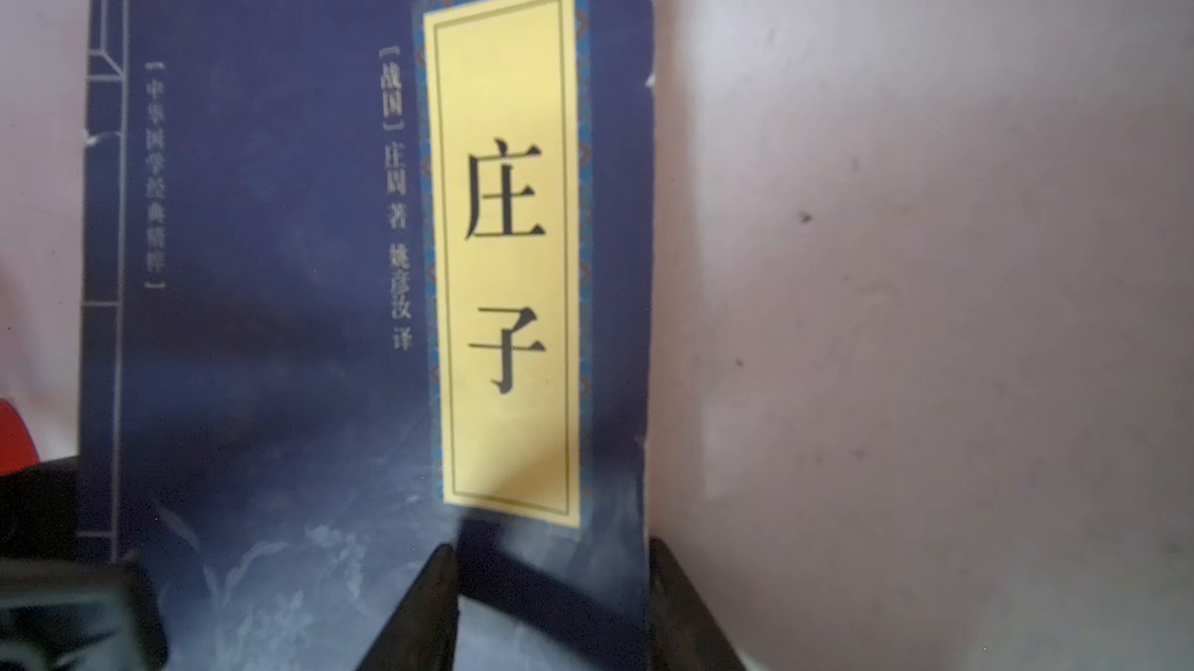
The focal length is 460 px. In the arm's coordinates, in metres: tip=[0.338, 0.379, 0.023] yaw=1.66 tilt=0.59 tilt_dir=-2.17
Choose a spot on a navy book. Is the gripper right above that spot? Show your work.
Navy book: pixel (364, 351)
Going straight down, the gripper lands at: (559, 568)
Gap right in the image ~ -0.048 m
Gap up in the image ~ 0.039 m
Image right, in the arm's axes = (cos(yaw), sin(yaw)) = (cos(1.66), sin(1.66)) = (-0.089, 0.996)
Image up, in the arm's axes = (-sin(yaw), cos(yaw)) = (-0.996, -0.089)
Move = gap right * image right + gap up * image up = -0.048 * (-0.089, 0.996) + 0.039 * (-0.996, -0.089) = (-0.035, -0.051) m
New position = tip + move = (0.338, 0.379) + (-0.035, -0.051) = (0.303, 0.328) m
Length of the move = sqrt((-0.035)**2 + (-0.051)**2) = 0.062 m
Lined up (within 0.02 m)? 0.062 >= 0.02, so no
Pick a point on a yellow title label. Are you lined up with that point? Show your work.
Yellow title label: pixel (501, 44)
Going straight down, the gripper lands at: (559, 568)
Gap right in the image ~ -0.012 m
Gap up in the image ~ 0.098 m
Image right, in the arm's axes = (cos(yaw), sin(yaw)) = (cos(1.66), sin(1.66)) = (-0.089, 0.996)
Image up, in the arm's axes = (-sin(yaw), cos(yaw)) = (-0.996, -0.089)
Move = gap right * image right + gap up * image up = -0.012 * (-0.089, 0.996) + 0.098 * (-0.996, -0.089) = (-0.097, -0.021) m
New position = tip + move = (0.338, 0.379) + (-0.097, -0.021) = (0.241, 0.358) m
Length of the move = sqrt((-0.097)**2 + (-0.021)**2) = 0.099 m
Lined up (within 0.02 m)? 0.099 >= 0.02, so no
